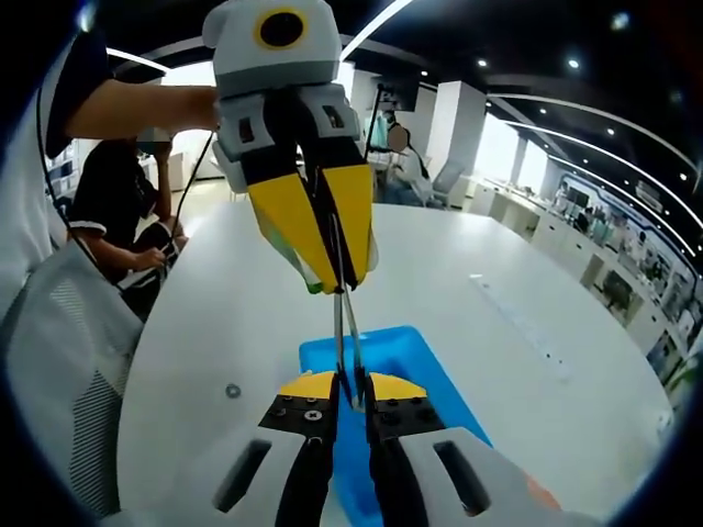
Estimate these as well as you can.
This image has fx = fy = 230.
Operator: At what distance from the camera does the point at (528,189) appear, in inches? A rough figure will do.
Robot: 153in.
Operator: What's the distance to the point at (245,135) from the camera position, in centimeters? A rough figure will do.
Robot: 9cm.
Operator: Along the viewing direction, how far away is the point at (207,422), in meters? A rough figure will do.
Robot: 0.15m.
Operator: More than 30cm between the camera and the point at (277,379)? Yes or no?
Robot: No.
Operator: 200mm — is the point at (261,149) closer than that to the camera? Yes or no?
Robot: Yes.
